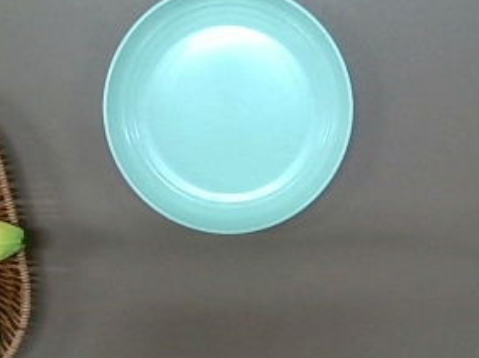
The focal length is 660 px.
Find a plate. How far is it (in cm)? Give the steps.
Position in the image: (228, 107)
Edge pixels: (104, 107), (352, 107)
Span in pixels = 352 − 104 = 248 px
Physical span ≈ 19.6 cm
Depth = focal length × physical span / span in pixels = 660 × 19.6 / 248 = 52.2 cm
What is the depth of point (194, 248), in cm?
57.0
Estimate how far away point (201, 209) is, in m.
0.55
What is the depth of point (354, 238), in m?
0.56
